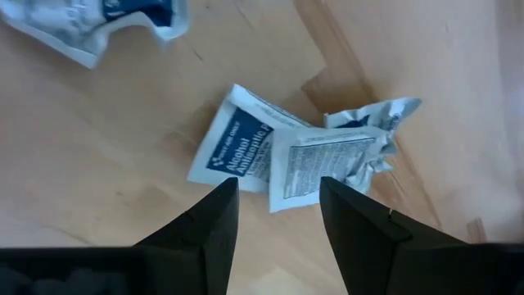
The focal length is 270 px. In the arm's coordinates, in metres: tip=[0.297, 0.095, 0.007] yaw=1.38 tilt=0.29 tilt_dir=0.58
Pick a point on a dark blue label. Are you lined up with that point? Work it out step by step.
Dark blue label: at (246, 132)
Spot straight below the gripper: (279, 176)
Offset right in the picture ≈ -0.014 m
Offset up in the picture ≈ 0.022 m
Picture right, in the arm's axes = (cos(yaw), sin(yaw)) = (cos(1.38), sin(1.38)) = (0.190, 0.982)
Picture up, in the arm's axes = (-sin(yaw), cos(yaw)) = (-0.982, 0.190)
Move = offset right × picture right + offset up × picture up = -0.014 × (0.190, 0.982) + 0.022 × (-0.982, 0.190) = (-0.024, -0.010) m
New position = tip + move = (0.297, 0.095) + (-0.024, -0.010) = (0.273, 0.085) m
Distance to move = √((-0.024)² + (-0.010)²) = 0.026 m
Lined up (within 0.02 m)? 0.026 ≥ 0.02, so no
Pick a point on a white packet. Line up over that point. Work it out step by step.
White packet: at (71, 24)
Spot straight below the gripper: (279, 176)
Offset right in the picture ≈ -0.062 m
Offset up in the picture ≈ 0.064 m
Picture right, in the arm's axes = (cos(yaw), sin(yaw)) = (cos(1.38), sin(1.38)) = (0.190, 0.982)
Picture up, in the arm's axes = (-sin(yaw), cos(yaw)) = (-0.982, 0.190)
Move = offset right × picture right + offset up × picture up = -0.062 × (0.190, 0.982) + 0.064 × (-0.982, 0.190) = (-0.075, -0.049) m
New position = tip + move = (0.297, 0.095) + (-0.075, -0.049) = (0.222, 0.046) m
Distance to move = √((-0.075)² + (-0.049)²) = 0.090 m
Lined up already (within 0.02 m)? 0.090 ≥ 0.02, so no
